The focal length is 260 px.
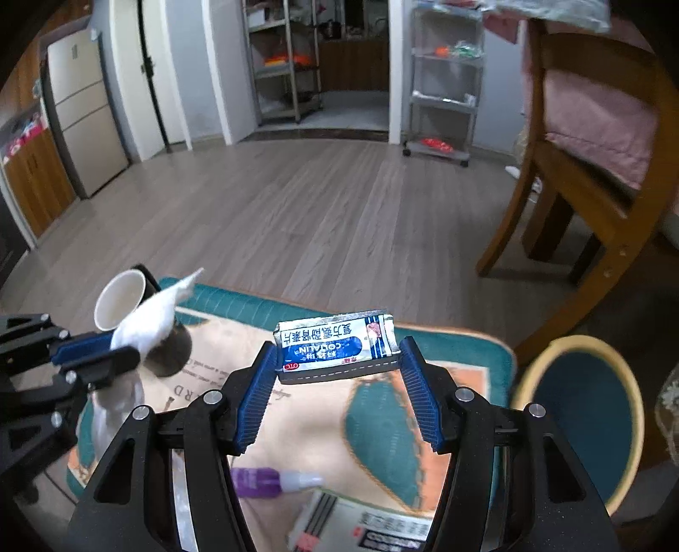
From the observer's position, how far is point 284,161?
3.956 ft

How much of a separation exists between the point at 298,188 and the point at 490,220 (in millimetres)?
753

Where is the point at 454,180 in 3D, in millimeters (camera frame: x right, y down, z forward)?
(500, -440, 1018)

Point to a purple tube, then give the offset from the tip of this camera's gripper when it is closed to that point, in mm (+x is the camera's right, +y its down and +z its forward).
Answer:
(259,482), offset (-72, 137, 38)

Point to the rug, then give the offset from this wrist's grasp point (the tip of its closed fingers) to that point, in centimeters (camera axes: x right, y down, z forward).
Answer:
(305, 407), offset (-3.7, 9.3, 11.3)

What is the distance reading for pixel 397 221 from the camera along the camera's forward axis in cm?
82.2

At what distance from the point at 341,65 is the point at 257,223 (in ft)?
9.067

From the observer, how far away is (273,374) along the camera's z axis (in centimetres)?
10.9

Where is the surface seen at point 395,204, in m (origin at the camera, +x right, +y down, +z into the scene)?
(0.193, -0.270, 0.889)

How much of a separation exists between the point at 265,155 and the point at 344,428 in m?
1.439

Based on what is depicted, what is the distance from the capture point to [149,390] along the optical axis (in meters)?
0.242

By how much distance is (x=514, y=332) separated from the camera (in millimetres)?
528

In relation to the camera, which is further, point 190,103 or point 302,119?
point 302,119

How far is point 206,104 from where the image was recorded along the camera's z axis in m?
1.342

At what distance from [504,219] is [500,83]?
40.64 inches

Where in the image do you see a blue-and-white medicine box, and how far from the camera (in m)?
(337, 346), 0.114 m

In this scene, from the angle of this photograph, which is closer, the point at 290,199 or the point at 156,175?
the point at 290,199

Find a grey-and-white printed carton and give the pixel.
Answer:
(365,526)

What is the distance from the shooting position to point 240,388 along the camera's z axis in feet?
0.271

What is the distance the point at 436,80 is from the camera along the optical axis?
3.175ft

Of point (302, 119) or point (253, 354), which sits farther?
point (302, 119)
